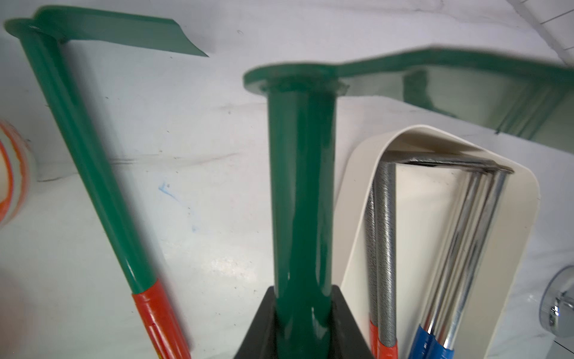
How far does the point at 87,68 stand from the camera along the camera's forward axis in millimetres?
184

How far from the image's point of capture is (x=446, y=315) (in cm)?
28.0

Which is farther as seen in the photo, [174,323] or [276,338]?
[174,323]

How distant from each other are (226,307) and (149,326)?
7.9cm

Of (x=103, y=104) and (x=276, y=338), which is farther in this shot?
(x=103, y=104)

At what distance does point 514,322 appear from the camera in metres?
0.422

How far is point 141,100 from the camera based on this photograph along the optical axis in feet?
0.650

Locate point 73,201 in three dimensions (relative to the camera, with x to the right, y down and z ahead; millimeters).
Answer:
(-218, 19, 196)

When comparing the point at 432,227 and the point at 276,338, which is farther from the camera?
the point at 432,227

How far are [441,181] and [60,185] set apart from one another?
1.497 feet

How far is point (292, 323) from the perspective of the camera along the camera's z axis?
6.8cm

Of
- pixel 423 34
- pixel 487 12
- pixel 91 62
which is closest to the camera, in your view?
pixel 91 62

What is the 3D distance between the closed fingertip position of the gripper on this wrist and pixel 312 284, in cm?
3.6

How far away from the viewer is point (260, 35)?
0.216 metres

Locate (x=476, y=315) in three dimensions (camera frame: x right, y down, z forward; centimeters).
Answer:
(26.2, 18.5, 29.4)

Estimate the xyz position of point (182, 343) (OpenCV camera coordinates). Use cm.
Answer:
(-13.0, 17.4, 22.9)

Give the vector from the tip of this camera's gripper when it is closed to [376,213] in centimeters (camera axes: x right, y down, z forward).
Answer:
(9.1, -1.6, 13.3)

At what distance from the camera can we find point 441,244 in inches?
12.77

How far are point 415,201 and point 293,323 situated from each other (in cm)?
28.8

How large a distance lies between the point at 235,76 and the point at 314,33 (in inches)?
4.02

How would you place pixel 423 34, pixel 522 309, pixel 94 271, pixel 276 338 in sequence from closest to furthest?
pixel 276 338 → pixel 94 271 → pixel 423 34 → pixel 522 309

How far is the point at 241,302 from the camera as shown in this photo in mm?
256

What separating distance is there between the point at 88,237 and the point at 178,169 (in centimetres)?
10.7

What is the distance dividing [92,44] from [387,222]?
33.0 cm

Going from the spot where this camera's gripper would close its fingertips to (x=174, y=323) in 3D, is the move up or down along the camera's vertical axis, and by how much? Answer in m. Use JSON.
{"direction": "down", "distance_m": 0.098}

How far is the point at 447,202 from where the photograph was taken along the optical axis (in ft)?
1.030

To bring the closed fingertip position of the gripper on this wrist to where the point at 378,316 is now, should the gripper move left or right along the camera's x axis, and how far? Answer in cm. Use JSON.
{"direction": "right", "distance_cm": 10.6}
